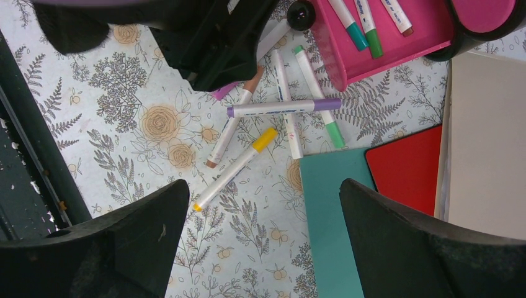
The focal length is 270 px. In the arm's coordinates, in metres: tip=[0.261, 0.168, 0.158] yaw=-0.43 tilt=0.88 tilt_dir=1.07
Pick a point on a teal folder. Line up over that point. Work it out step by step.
Teal folder: at (325, 169)
Where the gripper would land: (253, 168)
Error right in the image ≈ 0.084 m
Error up in the image ≈ 0.000 m
Image right, in the arm's axes = (cos(yaw), sin(yaw)) = (cos(-0.43), sin(-0.43)) = (0.909, -0.417)
Image up, in the arm's axes = (-sin(yaw), cos(yaw)) = (0.417, 0.909)
Move = error right * image right + error up * image up = 0.084 * (0.909, -0.417) + 0.000 * (0.417, 0.909) = (0.076, -0.035) m
New position = tip + move = (0.261, 0.168) + (0.076, -0.035) = (0.337, 0.133) m
Distance to move = sqrt(0.076^2 + (-0.035)^2) = 0.084 m
Lined up before the move (within 0.02 m)? 0.084 >= 0.02, so no
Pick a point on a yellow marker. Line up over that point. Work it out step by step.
Yellow marker: at (269, 135)
Where the gripper would land: (253, 168)
Error right in the image ≈ 0.018 m
Error up in the image ≈ 0.038 m
Image right, in the arm's axes = (cos(yaw), sin(yaw)) = (cos(-0.43), sin(-0.43)) = (0.909, -0.417)
Image up, in the arm's axes = (-sin(yaw), cos(yaw)) = (0.417, 0.909)
Move = error right * image right + error up * image up = 0.018 * (0.909, -0.417) + 0.038 * (0.417, 0.909) = (0.032, 0.027) m
New position = tip + move = (0.261, 0.168) + (0.032, 0.027) = (0.293, 0.195) m
Distance to move = sqrt(0.032^2 + 0.027^2) = 0.042 m
Lined up before the move (within 0.02 m)? 0.042 >= 0.02, so no
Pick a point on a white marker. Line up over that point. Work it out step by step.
White marker: at (249, 88)
Where the gripper would land: (253, 168)
Error right in the image ≈ -0.005 m
Error up in the image ≈ 0.089 m
Image right, in the arm's axes = (cos(yaw), sin(yaw)) = (cos(-0.43), sin(-0.43)) = (0.909, -0.417)
Image up, in the arm's axes = (-sin(yaw), cos(yaw)) = (0.417, 0.909)
Move = error right * image right + error up * image up = -0.005 * (0.909, -0.417) + 0.089 * (0.417, 0.909) = (0.033, 0.083) m
New position = tip + move = (0.261, 0.168) + (0.033, 0.083) = (0.294, 0.251) m
Distance to move = sqrt(0.033^2 + 0.083^2) = 0.089 m
Lined up before the move (within 0.02 m)? 0.089 >= 0.02, so no
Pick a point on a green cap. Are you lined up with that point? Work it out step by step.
Green cap: at (371, 35)
Where the gripper would land: (253, 168)
Error right in the image ≈ 0.129 m
Error up in the image ≈ 0.147 m
Image right, in the arm's axes = (cos(yaw), sin(yaw)) = (cos(-0.43), sin(-0.43)) = (0.909, -0.417)
Image up, in the arm's axes = (-sin(yaw), cos(yaw)) = (0.417, 0.909)
Move = error right * image right + error up * image up = 0.129 * (0.909, -0.417) + 0.147 * (0.417, 0.909) = (0.179, 0.080) m
New position = tip + move = (0.261, 0.168) + (0.179, 0.080) = (0.440, 0.248) m
Distance to move = sqrt(0.179^2 + 0.080^2) = 0.196 m
Lined up (within 0.02 m)? 0.196 >= 0.02, so no
